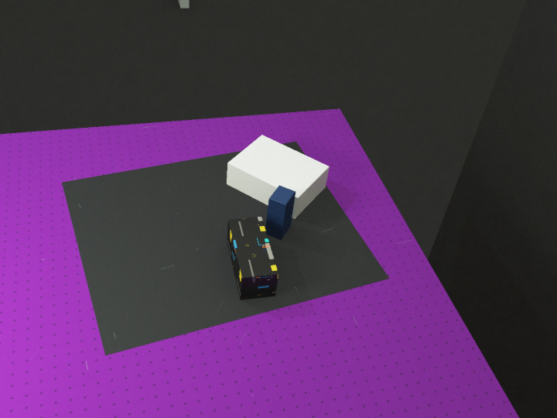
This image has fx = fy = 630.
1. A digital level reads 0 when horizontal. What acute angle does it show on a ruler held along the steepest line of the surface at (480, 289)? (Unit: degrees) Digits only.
90
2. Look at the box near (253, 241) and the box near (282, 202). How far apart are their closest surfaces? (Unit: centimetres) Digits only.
1.3
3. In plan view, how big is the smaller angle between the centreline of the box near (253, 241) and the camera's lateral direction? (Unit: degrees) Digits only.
77
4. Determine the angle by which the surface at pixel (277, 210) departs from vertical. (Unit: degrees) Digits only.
0
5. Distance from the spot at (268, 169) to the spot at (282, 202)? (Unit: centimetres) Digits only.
10.3
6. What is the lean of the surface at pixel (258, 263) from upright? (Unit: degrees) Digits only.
90
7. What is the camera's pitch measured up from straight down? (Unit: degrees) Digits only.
47
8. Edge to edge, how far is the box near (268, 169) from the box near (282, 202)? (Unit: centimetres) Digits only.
1.6
